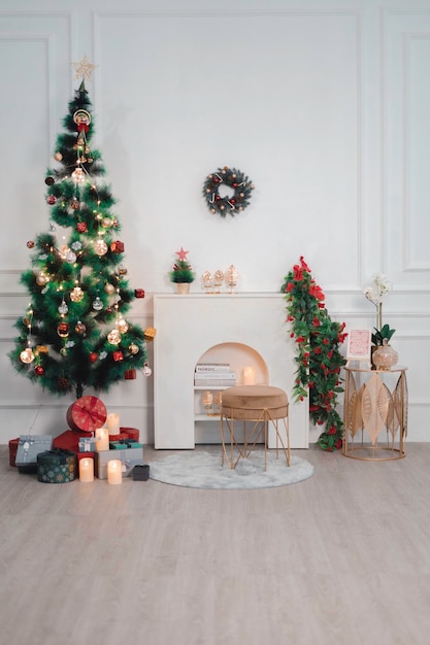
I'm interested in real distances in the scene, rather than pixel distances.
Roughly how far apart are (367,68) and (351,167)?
0.70m

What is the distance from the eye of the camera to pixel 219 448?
5629 millimetres

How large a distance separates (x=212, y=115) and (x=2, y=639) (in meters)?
4.06

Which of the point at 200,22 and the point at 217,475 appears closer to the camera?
the point at 217,475

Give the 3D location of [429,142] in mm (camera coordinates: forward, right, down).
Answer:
(5793, 1529, -1283)

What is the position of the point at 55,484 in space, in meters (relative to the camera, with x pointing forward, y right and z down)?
(4.72, -0.93, 0.94)

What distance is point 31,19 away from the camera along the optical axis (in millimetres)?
5754

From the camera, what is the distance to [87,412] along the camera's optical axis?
5266 mm

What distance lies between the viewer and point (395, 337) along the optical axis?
5.80 meters

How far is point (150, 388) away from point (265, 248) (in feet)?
4.26

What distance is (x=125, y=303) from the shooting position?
5.40 meters

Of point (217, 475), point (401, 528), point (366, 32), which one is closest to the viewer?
point (401, 528)

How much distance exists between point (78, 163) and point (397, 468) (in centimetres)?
280

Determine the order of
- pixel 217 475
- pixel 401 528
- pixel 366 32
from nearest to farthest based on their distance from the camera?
pixel 401 528 < pixel 217 475 < pixel 366 32

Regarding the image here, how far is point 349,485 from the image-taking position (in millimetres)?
4637

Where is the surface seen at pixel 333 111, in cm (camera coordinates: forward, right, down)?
(578, 84, -150)

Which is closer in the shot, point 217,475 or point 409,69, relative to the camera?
point 217,475

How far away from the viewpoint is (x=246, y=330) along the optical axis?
219 inches

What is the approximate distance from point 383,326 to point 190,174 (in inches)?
68.8

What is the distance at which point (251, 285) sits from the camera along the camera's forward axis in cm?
580

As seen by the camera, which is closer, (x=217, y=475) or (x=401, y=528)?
(x=401, y=528)

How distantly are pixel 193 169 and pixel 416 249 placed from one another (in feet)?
5.56

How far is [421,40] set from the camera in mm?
5762
